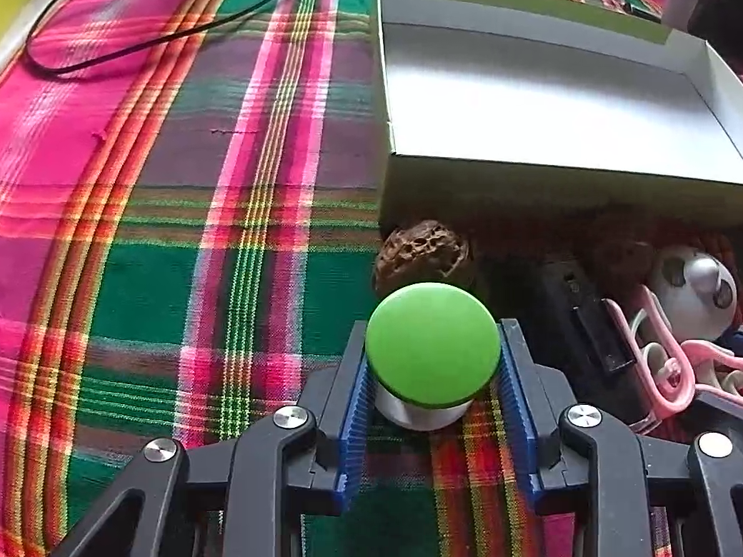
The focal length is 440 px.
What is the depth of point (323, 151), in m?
0.171
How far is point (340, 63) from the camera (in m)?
0.209
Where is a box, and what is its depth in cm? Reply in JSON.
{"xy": [512, 101], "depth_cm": 21.4}
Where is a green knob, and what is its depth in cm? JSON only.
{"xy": [433, 339], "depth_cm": 10.3}
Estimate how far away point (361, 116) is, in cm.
18.8
